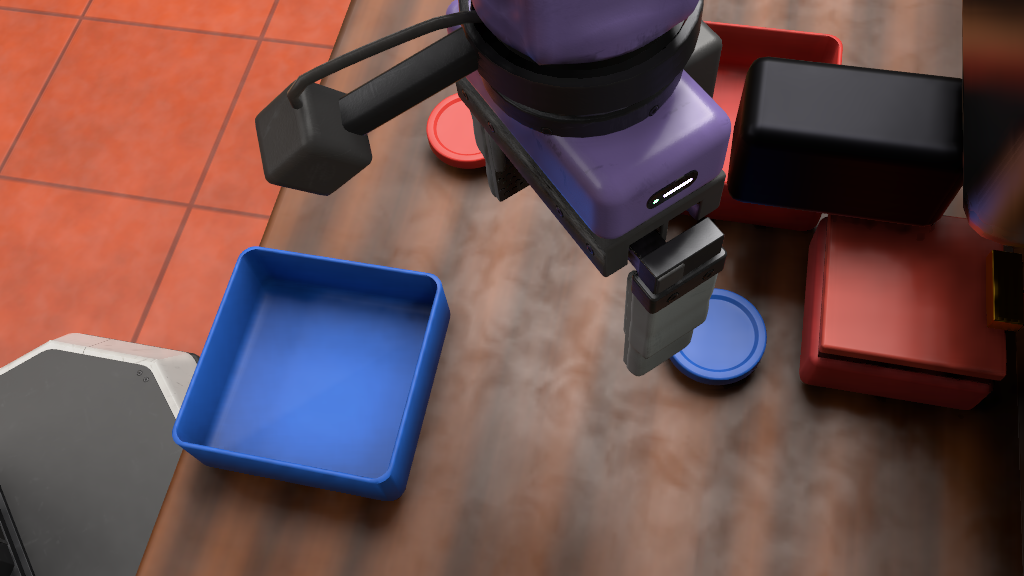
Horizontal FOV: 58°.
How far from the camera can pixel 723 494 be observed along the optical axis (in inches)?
20.66

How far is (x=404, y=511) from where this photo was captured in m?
0.53

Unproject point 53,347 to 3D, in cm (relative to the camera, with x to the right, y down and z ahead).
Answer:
(-68.4, 8.9, 137.2)

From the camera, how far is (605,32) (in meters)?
0.23

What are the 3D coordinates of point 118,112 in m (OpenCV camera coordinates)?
(-0.807, -0.360, 1.887)

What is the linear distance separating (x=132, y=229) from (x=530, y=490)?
1444 millimetres

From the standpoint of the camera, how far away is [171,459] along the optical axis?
128.0 centimetres

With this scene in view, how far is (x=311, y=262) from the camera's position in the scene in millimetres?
567

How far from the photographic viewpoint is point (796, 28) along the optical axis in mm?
673

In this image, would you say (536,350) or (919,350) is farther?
(536,350)

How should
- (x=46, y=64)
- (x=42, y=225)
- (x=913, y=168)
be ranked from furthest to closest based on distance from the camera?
1. (x=46, y=64)
2. (x=42, y=225)
3. (x=913, y=168)

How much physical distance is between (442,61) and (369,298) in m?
0.35

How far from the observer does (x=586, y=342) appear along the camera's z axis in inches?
22.55

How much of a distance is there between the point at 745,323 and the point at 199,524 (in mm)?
344

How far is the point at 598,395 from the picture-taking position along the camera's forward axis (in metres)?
0.56

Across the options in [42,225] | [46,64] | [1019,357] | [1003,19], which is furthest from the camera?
[46,64]

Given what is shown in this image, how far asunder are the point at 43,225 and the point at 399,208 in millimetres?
1416

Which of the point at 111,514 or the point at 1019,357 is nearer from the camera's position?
the point at 1019,357

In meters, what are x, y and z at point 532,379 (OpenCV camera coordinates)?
(0.013, 0.056, 0.564)

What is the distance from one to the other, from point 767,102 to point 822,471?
0.21 m

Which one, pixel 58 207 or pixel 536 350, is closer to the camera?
pixel 536 350

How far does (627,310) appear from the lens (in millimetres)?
338

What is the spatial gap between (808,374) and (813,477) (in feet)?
0.19
